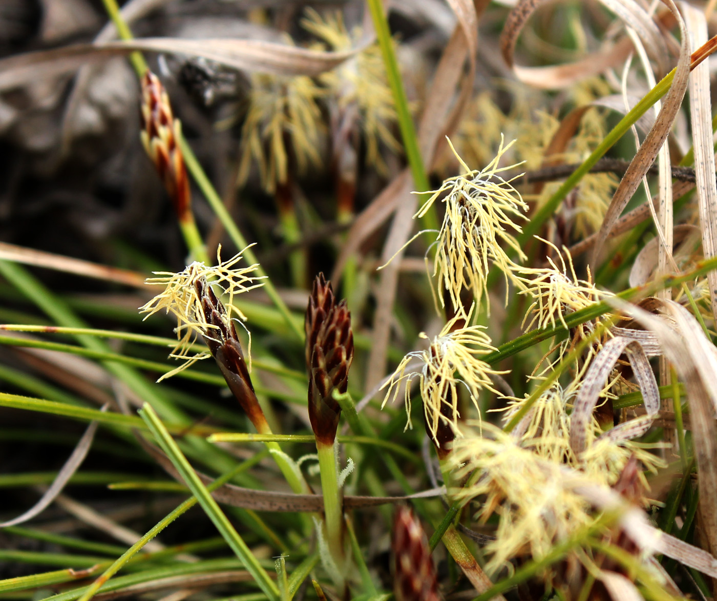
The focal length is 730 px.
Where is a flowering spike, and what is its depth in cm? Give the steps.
Position in the image: (210, 321)
Edges: (188, 265), (260, 432)
Apparent span = √((260 − 188)² + (432 − 265)²) = 182 px
Actual span ≈ 1.5 cm
Depth = focal length × actual span ÷ apparent span = 730 × 1.5 ÷ 182 = 6.0 cm
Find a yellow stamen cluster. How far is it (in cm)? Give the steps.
Position in the image: (539, 475)
Edges: (478, 518), (602, 431)
Apparent span = √((602 − 478)² + (518 − 431)²) = 151 px
Actual span ≈ 1.1 cm
Depth = focal length × actual span ÷ apparent span = 730 × 1.1 ÷ 151 = 5.3 cm
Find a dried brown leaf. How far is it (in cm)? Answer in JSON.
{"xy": [598, 384], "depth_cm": 5.6}
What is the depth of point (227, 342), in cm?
6.0
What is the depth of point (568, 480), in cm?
5.0
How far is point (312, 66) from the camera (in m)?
0.089
